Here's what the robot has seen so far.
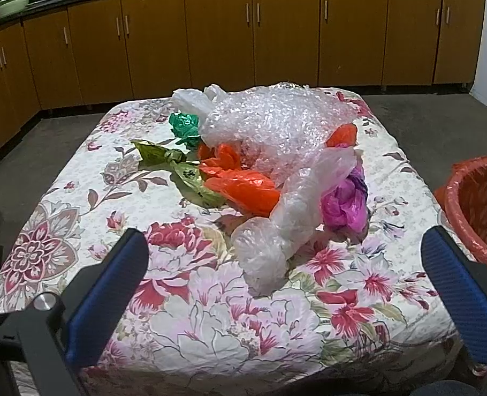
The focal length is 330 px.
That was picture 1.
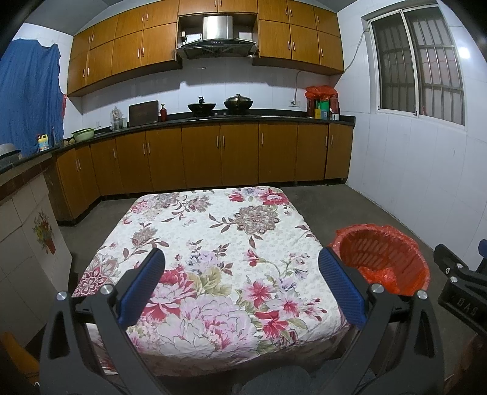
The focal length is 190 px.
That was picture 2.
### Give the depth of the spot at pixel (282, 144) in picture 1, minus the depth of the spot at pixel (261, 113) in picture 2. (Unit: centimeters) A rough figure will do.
-179 centimeters

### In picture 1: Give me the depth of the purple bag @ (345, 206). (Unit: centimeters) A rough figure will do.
34 centimeters

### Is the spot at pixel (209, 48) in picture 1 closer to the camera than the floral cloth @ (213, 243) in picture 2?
no

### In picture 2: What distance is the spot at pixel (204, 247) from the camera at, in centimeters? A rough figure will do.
41 centimeters

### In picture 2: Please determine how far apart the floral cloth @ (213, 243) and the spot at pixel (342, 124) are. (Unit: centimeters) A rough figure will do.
206 centimeters

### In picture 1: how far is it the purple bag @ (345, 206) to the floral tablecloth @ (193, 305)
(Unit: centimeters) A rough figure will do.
18 centimeters

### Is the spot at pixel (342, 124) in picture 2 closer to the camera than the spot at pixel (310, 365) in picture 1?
no

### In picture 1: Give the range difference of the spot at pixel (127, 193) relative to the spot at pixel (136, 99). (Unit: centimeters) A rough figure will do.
-144 centimeters

